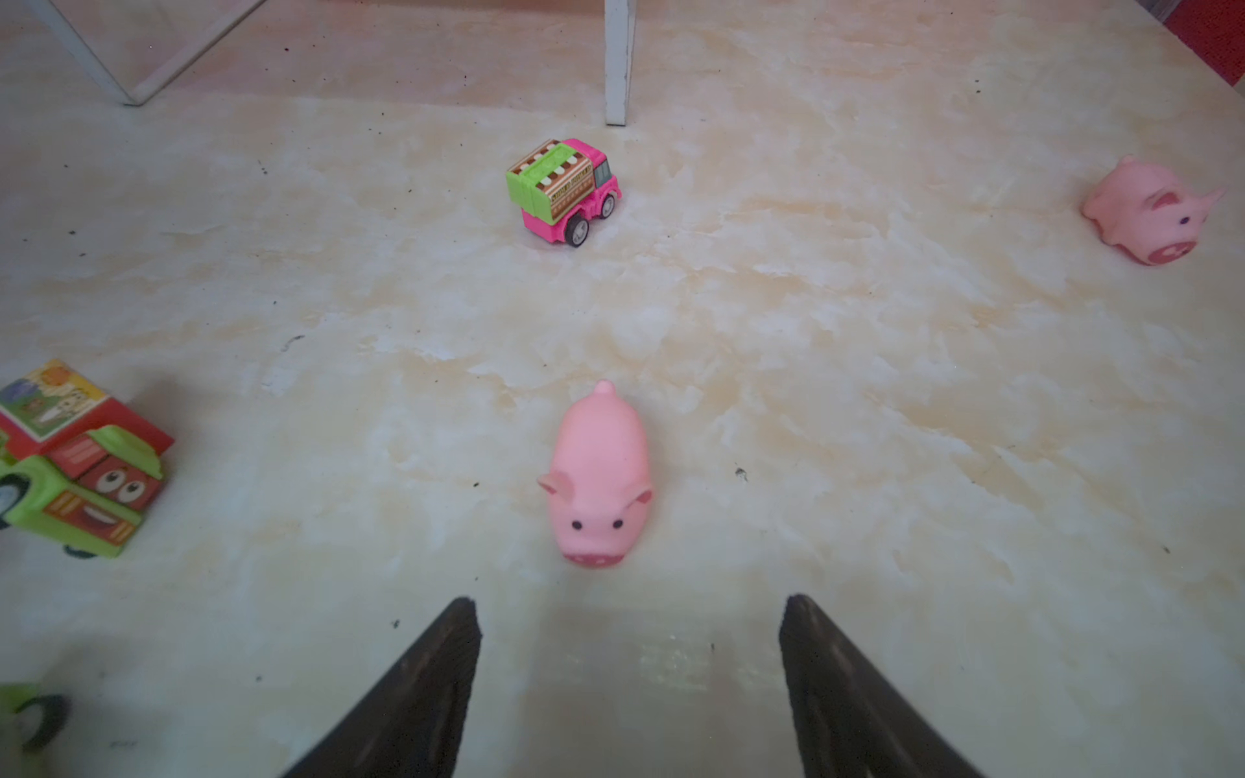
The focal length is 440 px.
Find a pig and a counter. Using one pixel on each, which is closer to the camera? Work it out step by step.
Pig: at (600, 478), depth ~ 12.3 cm
Counter: at (876, 404), depth ~ 16.6 cm
Compare the depths: 12.3 < 16.6
Closer: pig
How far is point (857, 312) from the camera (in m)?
0.189
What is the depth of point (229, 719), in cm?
11.3
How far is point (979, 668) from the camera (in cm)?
12.3
